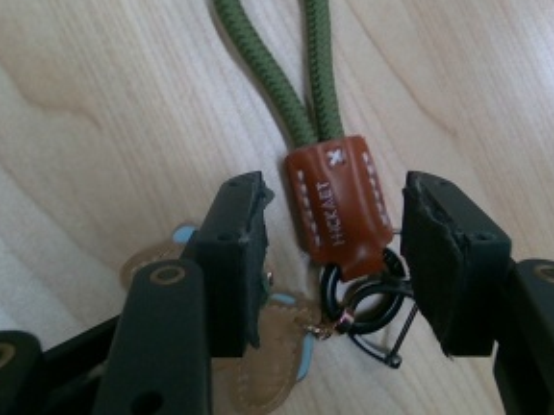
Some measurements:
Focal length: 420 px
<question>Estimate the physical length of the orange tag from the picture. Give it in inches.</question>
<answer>I make the orange tag about 1.5 in.</answer>
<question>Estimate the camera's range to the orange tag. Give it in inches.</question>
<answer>4.5 in, roughly.</answer>
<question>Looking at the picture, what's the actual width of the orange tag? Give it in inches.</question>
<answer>Maybe 0.9 in.</answer>
